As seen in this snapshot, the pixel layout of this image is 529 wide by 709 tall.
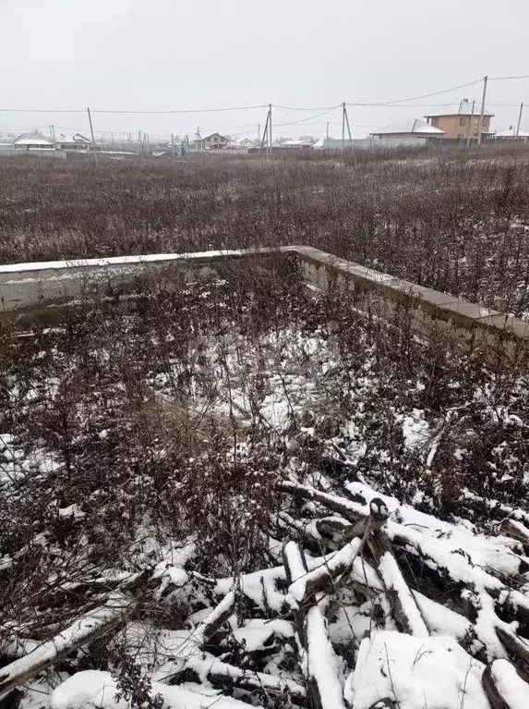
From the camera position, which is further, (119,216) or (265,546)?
(119,216)

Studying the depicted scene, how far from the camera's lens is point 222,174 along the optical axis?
23.6m

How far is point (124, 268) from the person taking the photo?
261 inches

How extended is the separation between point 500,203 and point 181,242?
286 inches

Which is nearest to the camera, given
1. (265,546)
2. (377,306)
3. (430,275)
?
(265,546)

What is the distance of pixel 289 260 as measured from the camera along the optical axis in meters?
7.49

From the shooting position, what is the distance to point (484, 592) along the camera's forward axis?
6.70ft

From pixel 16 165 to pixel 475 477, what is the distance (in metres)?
42.0

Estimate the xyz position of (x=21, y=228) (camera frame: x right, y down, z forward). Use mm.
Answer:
(-6363, -3290, 11656)

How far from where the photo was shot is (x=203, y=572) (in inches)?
106

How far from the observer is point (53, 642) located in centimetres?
197

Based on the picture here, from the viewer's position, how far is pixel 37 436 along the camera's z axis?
3.95m

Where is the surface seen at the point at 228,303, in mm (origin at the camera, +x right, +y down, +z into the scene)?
(-542, -764, 6695)

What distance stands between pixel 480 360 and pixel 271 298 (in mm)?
3137

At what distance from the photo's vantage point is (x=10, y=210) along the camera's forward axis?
14.5m

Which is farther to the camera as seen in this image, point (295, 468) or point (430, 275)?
point (430, 275)

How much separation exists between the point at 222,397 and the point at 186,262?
3.24 meters

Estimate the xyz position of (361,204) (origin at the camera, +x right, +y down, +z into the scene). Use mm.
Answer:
(2630, -4058, 12070)

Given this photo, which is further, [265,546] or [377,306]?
[377,306]

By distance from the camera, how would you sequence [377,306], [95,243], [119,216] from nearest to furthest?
[377,306] < [95,243] < [119,216]

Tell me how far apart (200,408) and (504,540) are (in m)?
2.77

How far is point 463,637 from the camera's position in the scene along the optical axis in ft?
6.28

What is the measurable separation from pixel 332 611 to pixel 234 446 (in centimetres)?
151
